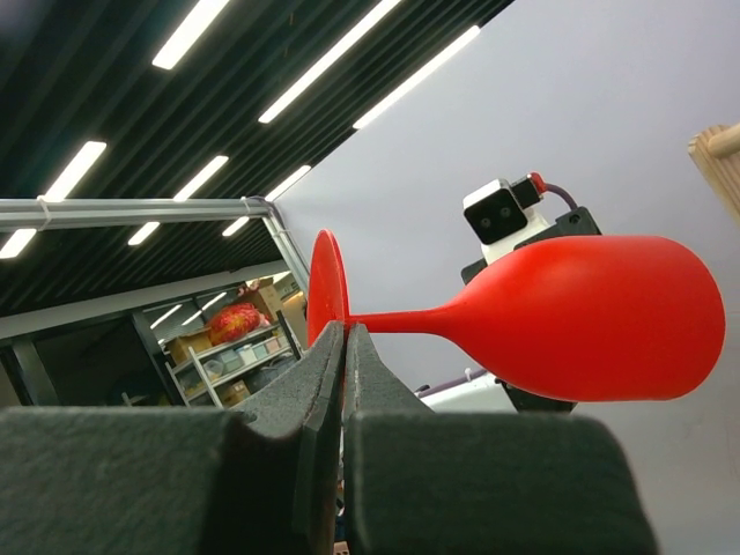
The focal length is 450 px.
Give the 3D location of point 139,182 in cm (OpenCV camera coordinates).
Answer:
(-133.3, -54.1, 261.8)

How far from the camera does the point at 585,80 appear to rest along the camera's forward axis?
71.5 cm

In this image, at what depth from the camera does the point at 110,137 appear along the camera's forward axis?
216.3cm

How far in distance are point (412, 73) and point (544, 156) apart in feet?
8.773

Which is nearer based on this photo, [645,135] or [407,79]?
[645,135]

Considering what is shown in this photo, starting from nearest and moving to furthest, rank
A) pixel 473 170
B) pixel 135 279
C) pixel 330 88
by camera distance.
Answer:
1. pixel 473 170
2. pixel 330 88
3. pixel 135 279

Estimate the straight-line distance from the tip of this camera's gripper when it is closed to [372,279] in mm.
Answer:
782

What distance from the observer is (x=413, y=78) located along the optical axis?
320.2 cm

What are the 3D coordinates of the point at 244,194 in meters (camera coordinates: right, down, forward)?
(-0.951, -0.620, 3.499)

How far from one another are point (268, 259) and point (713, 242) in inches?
168.01

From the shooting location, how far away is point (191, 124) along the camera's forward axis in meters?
2.406

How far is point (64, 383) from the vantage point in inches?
132.53

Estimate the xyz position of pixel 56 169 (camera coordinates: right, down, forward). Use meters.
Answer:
(-1.503, -0.508, 2.152)

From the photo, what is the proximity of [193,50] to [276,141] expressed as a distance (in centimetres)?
110.1

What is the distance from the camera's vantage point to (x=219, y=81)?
2234 mm

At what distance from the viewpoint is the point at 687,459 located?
2.430 ft

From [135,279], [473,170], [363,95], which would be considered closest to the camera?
[473,170]

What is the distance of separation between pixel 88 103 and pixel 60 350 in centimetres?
235.3

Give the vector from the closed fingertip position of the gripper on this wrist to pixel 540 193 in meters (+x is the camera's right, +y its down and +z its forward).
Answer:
(0.146, -0.085, 0.211)

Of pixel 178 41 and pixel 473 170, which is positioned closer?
pixel 473 170

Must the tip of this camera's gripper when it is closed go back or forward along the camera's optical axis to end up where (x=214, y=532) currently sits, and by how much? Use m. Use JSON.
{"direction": "back", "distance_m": 0.118}

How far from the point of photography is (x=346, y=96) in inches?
117.29

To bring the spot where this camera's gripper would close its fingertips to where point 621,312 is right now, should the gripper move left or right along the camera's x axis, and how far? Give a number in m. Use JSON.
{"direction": "right", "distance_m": 0.088}

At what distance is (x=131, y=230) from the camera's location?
304.2cm

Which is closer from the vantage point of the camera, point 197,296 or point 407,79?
point 407,79

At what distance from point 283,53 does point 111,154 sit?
3.352ft

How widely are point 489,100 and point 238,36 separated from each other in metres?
1.680
